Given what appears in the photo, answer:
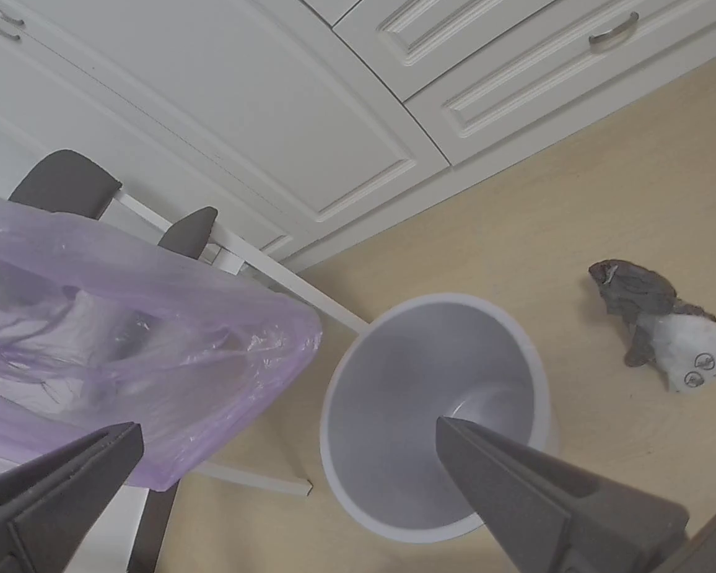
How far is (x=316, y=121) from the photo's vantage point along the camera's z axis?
1.904ft

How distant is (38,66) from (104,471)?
89.8 cm

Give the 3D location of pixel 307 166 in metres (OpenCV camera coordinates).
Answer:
(-0.105, -0.265, 0.674)

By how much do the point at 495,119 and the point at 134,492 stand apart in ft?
4.492

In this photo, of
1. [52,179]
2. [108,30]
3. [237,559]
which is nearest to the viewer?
[108,30]

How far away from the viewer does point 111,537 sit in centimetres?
64.1

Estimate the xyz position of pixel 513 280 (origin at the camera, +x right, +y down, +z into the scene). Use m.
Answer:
(0.268, -0.007, 0.543)

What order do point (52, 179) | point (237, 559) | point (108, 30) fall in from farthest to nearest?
point (237, 559)
point (52, 179)
point (108, 30)

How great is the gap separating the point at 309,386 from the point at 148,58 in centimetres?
79.3

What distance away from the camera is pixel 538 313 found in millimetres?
488

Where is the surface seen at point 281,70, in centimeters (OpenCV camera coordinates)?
(-12.1, -38.5, 48.9)

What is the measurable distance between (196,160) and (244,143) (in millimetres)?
144

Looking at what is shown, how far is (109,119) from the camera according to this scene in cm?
53.6

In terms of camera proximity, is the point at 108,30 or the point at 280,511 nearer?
the point at 108,30

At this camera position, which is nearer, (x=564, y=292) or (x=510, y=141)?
(x=564, y=292)

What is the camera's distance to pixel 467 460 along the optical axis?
8.6cm

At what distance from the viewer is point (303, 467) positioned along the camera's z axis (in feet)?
2.046

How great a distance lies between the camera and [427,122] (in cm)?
57.5

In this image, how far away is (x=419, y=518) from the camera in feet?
0.830

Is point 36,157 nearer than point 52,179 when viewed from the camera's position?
No

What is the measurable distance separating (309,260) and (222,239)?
55.6 centimetres

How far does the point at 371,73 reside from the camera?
1.630 ft

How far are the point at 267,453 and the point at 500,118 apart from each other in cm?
87.4
